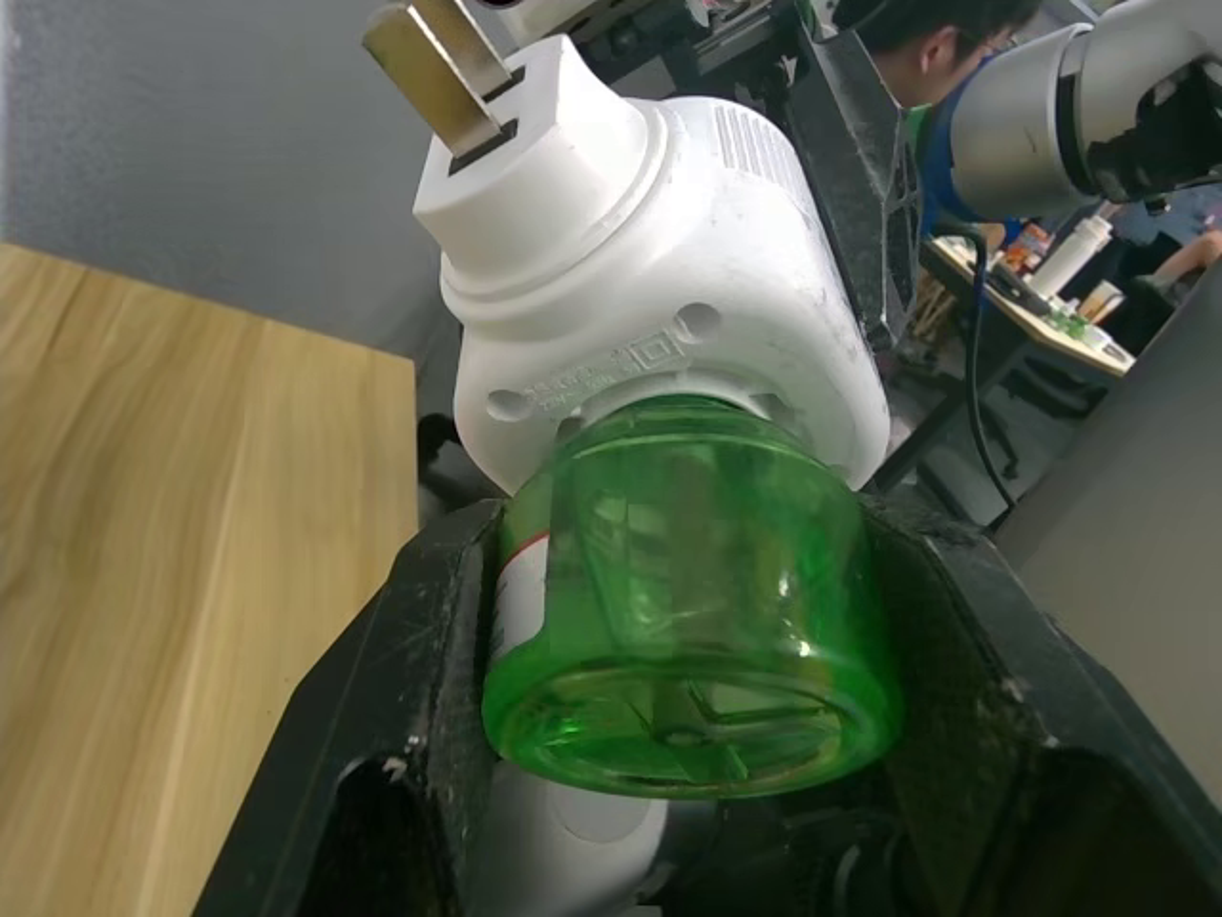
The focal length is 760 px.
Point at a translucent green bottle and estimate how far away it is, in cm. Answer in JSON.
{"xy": [678, 610], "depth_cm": 6.7}
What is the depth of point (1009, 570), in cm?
6.9
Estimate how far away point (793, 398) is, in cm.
9.3
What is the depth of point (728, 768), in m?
0.08
